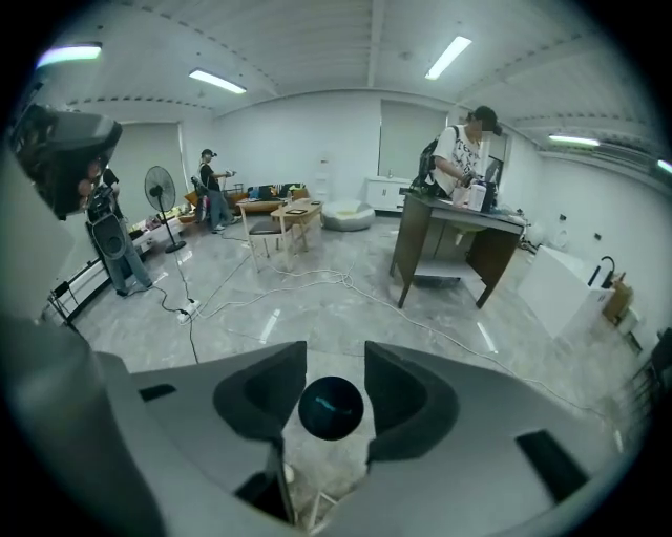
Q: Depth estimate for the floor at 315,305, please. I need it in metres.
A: 1.11 meters.
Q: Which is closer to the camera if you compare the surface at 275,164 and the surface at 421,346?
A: The surface at 421,346.
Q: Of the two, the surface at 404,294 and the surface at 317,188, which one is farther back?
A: The surface at 317,188.
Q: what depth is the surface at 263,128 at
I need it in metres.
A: 2.63 meters.
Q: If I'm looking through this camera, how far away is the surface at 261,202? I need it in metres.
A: 1.09 meters.
